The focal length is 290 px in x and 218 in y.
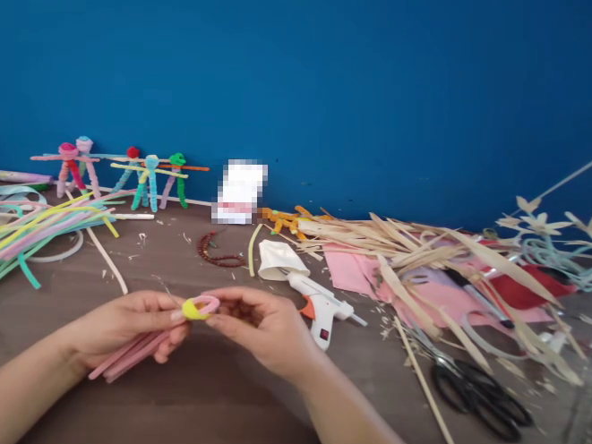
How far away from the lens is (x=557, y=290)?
0.581 metres

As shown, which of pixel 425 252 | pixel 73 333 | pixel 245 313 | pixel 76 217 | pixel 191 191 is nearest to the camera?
pixel 73 333

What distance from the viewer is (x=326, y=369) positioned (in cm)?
28.6

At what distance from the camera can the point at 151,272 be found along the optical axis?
1.264ft

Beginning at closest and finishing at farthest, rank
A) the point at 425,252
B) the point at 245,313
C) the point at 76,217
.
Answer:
the point at 245,313 → the point at 76,217 → the point at 425,252

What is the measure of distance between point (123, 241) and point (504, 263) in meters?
0.632

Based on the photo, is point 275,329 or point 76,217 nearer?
point 275,329

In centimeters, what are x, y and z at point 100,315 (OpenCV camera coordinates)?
(-17.4, 11.4, 24.4)

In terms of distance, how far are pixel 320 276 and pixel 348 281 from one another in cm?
4.2

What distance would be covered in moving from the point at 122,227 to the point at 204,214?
0.503 feet

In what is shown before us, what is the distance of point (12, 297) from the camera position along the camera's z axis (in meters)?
0.285

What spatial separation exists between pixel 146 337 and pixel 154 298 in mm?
45

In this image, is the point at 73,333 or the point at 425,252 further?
the point at 425,252

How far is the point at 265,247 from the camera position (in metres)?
0.480

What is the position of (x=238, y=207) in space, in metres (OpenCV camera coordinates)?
(-0.110, -0.035, 0.557)

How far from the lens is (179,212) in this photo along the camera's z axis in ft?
1.659

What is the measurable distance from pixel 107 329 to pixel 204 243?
248mm

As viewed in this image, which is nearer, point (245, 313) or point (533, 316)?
point (245, 313)

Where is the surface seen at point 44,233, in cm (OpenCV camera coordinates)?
(-33.2, 2.6, 32.4)

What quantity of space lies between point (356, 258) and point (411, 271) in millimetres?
102

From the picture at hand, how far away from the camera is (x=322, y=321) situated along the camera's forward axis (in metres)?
0.426

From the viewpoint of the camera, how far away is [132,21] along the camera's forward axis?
2.924 ft

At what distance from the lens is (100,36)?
92.6 centimetres
